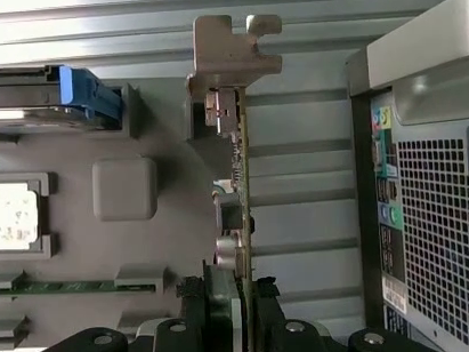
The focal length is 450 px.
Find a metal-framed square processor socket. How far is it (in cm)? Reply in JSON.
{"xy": [10, 198], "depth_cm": 33.3}
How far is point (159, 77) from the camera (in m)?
0.354
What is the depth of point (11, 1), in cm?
35.3
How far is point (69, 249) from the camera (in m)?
0.350
